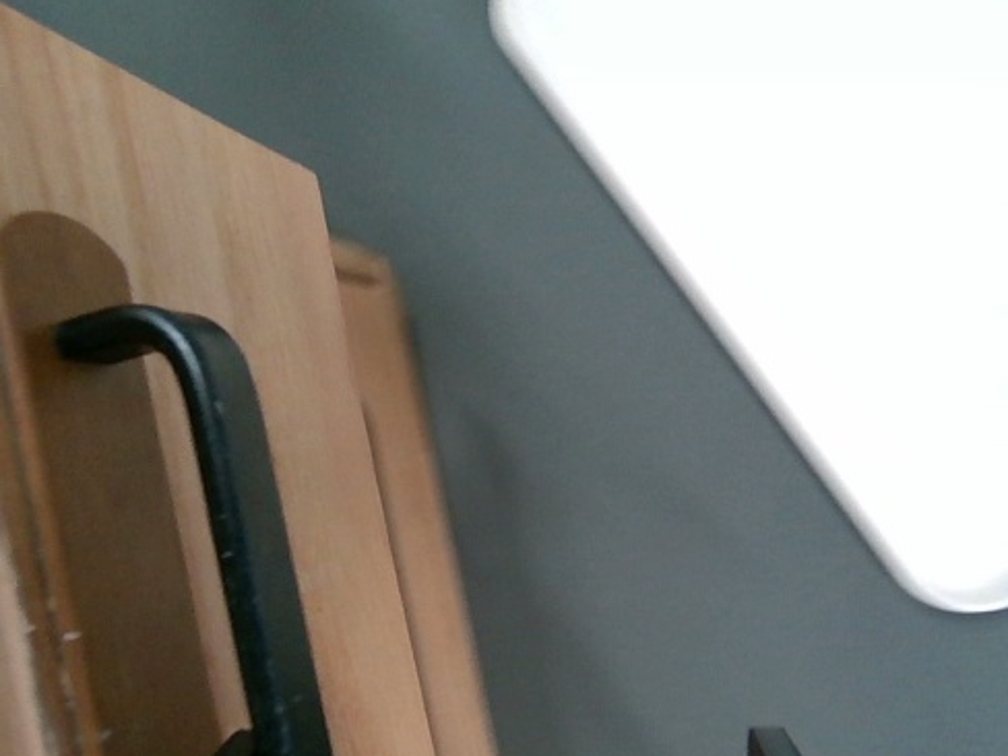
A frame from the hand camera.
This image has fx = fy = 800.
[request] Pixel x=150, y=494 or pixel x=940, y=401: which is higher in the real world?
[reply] It's pixel x=150, y=494.
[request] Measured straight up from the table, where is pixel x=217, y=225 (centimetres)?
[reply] Its height is 21.5 cm.
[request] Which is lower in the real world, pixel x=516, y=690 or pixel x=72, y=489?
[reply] It's pixel x=516, y=690.
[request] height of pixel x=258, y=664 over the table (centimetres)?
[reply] It's 29.2 cm up.
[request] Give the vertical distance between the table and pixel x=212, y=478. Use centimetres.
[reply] Its height is 28.9 cm.
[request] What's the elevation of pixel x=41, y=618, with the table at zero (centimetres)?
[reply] Its height is 29.3 cm.
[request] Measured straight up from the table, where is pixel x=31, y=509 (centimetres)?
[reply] Its height is 29.0 cm.
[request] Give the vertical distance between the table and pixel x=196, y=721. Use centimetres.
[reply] It's 26.9 cm up.
